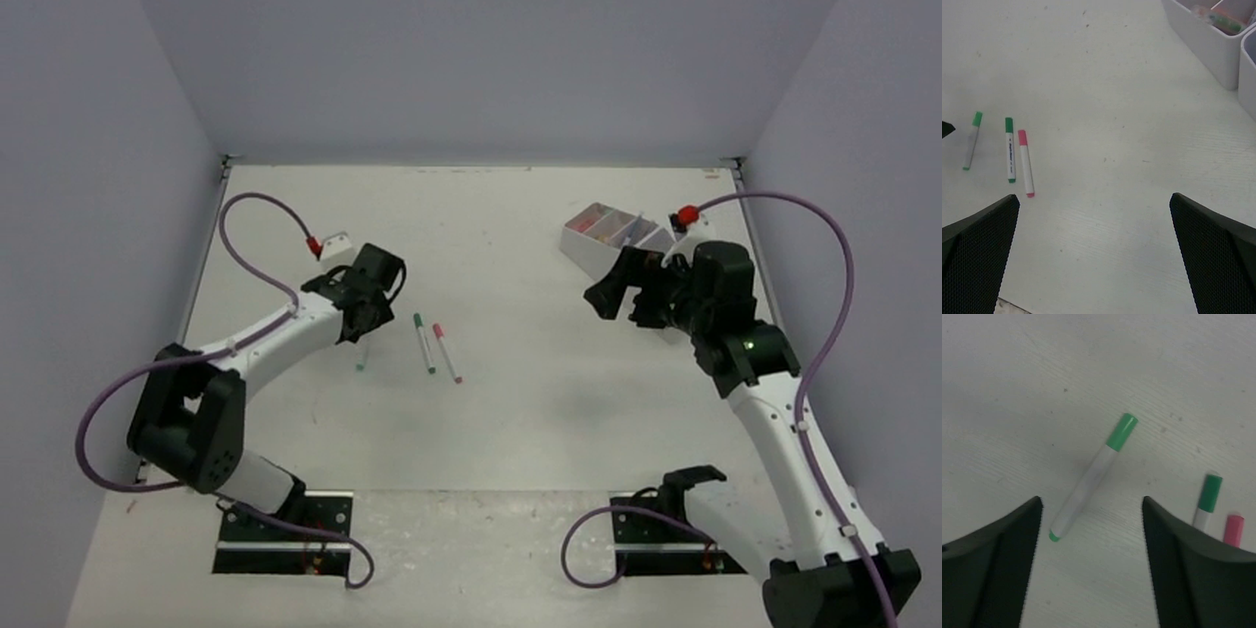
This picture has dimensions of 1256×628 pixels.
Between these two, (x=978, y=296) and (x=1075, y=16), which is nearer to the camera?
(x=978, y=296)

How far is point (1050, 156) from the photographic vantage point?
43.8cm

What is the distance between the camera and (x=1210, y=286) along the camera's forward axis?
97 millimetres

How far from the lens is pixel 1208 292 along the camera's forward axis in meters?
0.10

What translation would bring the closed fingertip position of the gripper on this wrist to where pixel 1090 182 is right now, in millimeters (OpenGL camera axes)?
(-11, -19, -250)

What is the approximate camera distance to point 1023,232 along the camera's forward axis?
443mm

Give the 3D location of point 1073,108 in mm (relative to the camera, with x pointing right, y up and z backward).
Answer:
(-42, 81, -429)

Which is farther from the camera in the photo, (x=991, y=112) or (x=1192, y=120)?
(x=991, y=112)

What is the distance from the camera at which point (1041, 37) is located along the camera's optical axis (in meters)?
0.48

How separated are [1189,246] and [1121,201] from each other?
10.07 inches

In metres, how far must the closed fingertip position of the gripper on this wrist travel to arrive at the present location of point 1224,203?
0.23

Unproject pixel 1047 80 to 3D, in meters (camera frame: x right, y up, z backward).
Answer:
(-0.093, 0.138, -0.461)

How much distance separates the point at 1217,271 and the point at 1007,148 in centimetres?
44.1

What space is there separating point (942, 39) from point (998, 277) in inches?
27.19

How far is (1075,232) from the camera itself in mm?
400

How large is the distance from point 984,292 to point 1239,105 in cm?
33.6

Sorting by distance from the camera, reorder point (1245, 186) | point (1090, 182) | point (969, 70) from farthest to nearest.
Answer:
1. point (969, 70)
2. point (1090, 182)
3. point (1245, 186)

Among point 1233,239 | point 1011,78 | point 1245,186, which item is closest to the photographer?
point 1233,239

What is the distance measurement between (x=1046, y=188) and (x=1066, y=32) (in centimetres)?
27.7

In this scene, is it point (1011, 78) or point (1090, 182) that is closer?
point (1090, 182)

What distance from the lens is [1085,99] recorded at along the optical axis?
42.1 cm

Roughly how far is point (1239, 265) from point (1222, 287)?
0.02 meters

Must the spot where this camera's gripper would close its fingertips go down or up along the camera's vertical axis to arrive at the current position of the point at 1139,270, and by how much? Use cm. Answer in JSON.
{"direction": "down", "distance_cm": 13.6}

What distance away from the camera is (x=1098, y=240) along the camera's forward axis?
1.252 ft

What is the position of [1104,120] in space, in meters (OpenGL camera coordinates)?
(0.008, 0.057, -0.402)

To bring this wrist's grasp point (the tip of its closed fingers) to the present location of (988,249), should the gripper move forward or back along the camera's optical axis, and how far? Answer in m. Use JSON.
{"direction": "back", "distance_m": 0.043}

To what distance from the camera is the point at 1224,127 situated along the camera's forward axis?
0.33 meters
